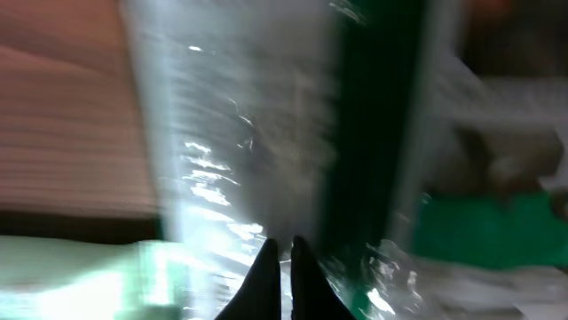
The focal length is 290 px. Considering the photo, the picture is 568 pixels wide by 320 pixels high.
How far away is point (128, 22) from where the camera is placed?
0.274 feet

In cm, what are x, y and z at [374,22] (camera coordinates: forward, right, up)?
(8.1, 2.6, 3.8)

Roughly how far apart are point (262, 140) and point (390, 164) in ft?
0.14

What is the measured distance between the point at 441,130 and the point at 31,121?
0.447 feet

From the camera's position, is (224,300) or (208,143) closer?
(208,143)

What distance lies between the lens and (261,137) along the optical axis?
9.4 cm

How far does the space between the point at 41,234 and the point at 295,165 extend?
106mm

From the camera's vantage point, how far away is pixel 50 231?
0.11m

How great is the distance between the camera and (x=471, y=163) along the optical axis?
94 mm

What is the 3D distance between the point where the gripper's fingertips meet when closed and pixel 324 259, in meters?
0.02

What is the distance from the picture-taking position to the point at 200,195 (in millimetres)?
103

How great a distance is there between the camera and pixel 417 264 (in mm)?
109

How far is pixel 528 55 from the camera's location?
8.2cm

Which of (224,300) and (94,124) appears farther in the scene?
(224,300)

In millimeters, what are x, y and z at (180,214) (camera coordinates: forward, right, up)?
(106, -37, -21)

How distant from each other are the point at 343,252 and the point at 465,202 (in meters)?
0.05

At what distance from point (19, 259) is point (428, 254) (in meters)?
0.16

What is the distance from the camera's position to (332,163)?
0.10 meters

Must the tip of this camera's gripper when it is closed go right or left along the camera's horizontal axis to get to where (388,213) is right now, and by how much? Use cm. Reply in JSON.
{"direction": "right", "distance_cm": 3.8}

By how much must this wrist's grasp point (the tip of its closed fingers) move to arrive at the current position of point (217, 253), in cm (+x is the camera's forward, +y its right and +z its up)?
(1.6, -2.4, -0.2)

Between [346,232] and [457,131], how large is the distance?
5.0 centimetres

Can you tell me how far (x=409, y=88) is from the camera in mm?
87

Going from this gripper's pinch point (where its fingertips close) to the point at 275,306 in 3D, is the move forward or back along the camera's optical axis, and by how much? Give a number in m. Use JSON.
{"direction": "back", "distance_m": 0.021}

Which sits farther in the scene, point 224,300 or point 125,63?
point 224,300

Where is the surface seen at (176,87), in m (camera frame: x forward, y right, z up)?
(0.089, -0.033, 0.022)
